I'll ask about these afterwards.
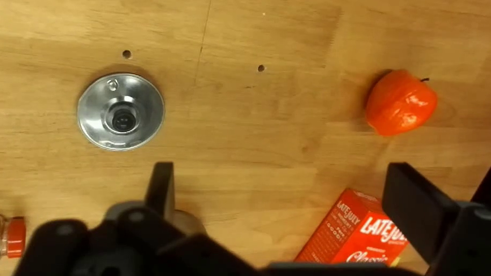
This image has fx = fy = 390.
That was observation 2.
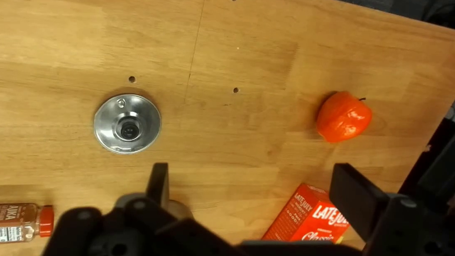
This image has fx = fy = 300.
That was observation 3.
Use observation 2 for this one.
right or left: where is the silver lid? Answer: Left.
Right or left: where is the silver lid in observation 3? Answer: Left.
